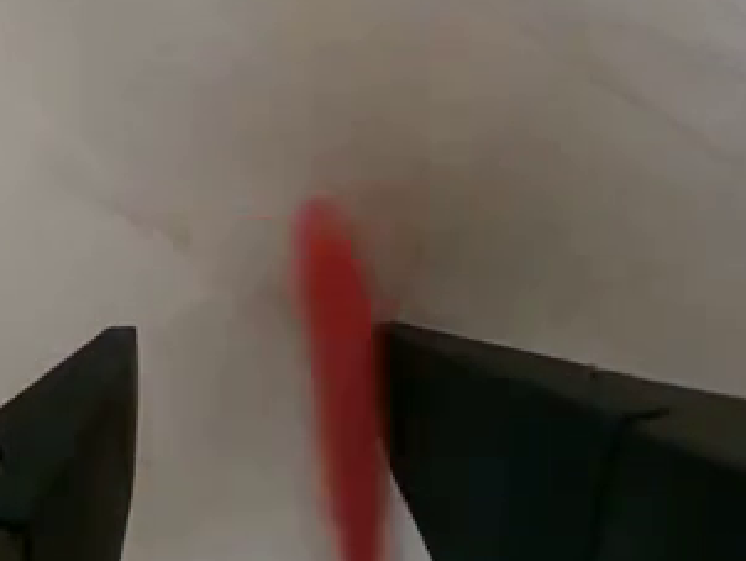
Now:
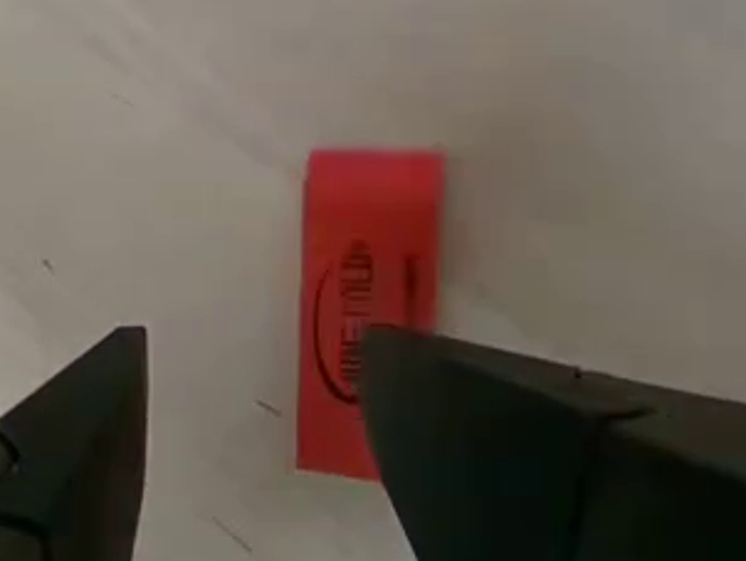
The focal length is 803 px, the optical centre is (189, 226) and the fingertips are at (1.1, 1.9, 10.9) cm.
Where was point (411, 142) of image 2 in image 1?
[292, 190]
